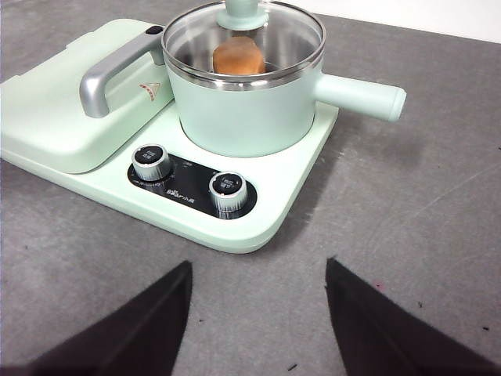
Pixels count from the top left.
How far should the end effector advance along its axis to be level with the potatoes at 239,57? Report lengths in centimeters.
25.2 cm
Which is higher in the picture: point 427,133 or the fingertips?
point 427,133
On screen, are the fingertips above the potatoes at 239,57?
no
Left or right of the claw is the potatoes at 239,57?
left
